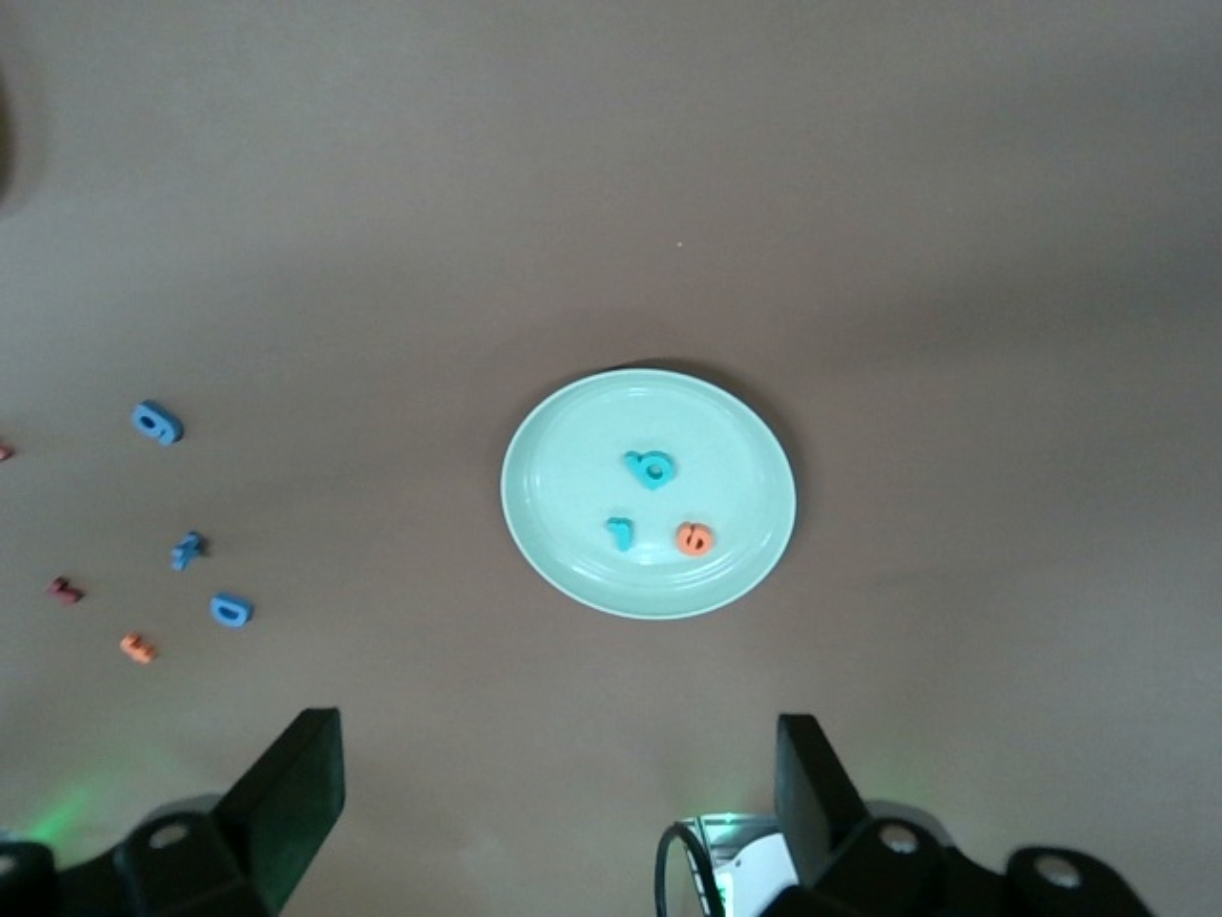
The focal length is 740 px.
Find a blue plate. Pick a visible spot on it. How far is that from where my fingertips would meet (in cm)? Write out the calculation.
Where the fingertips would meet: at (566, 730), depth ≈ 16.4 cm
Blue plate: at (569, 482), depth ≈ 52.0 cm
Ahead = object depth − fingertip depth = 52.0 − 16.4 = 35.6 cm
Right of the fingertips ≈ -2.1 cm
Down from the fingertips ≈ -4.5 cm
Distance = √(ahead² + right² + down²) = √(35.6² + (-2.1)² + (-4.5)²) = 35.9 cm
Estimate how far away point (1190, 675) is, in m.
0.530
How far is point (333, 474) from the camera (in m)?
0.554
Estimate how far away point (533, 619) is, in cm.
60.0
